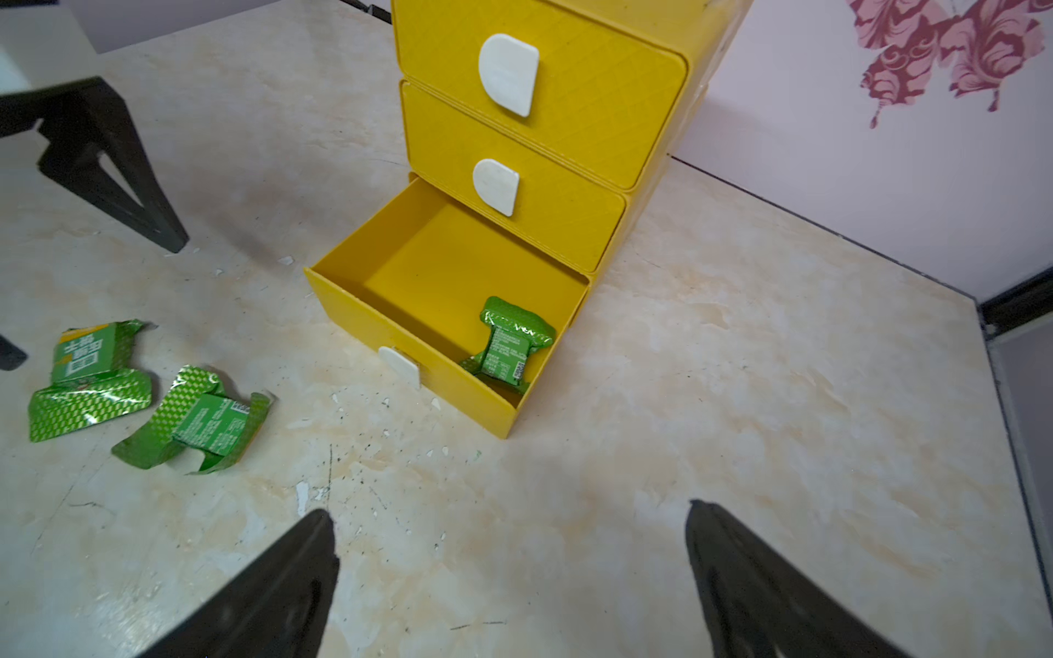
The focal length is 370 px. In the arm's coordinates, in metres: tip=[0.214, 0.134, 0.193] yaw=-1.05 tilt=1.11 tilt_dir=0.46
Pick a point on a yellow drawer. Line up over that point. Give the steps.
Yellow drawer: at (609, 80)
Where the gripper would land: (478, 577)
Gap right in the picture: about 0.044 m
Gap up in the picture: about 0.191 m
Picture right, in the arm's axes = (cos(yaw), sin(yaw)) = (cos(-1.05), sin(-1.05)) = (0.498, -0.867)
Picture up, in the arm's axes = (-sin(yaw), cos(yaw)) = (0.867, 0.498)
Move = gap right * picture right + gap up * picture up = 0.044 * (0.498, -0.867) + 0.191 * (0.867, 0.498) = (0.188, 0.057) m
Goal = tip + move = (0.214, 0.134) + (0.188, 0.057) = (0.402, 0.191) m
Distance to move = sqrt(0.188^2 + 0.057^2) = 0.196 m
Lined up before moving (within 0.02 m)? 0.196 >= 0.02, so no
